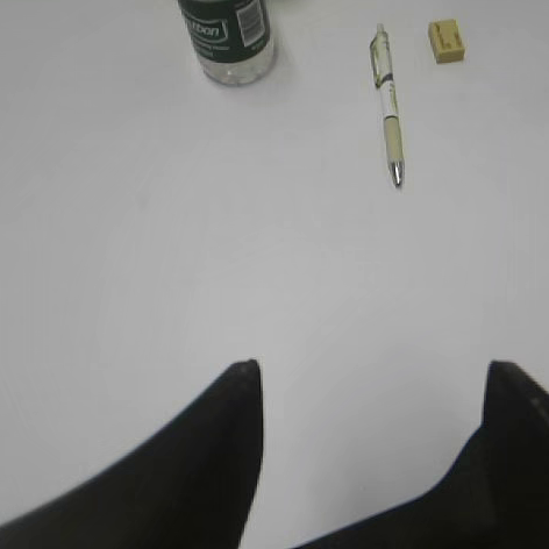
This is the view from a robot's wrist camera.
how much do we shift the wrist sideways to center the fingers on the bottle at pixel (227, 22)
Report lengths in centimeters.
Left by 9.1 cm.
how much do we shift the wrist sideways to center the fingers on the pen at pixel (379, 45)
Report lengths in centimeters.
Right by 1.2 cm.
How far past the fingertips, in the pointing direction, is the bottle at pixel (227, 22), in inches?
Around 12.0 in.
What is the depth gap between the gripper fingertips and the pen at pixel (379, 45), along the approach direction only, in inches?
Around 14.4 in.
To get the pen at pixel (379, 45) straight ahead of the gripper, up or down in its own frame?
Up.
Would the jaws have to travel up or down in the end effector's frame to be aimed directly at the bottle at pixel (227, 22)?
Up.
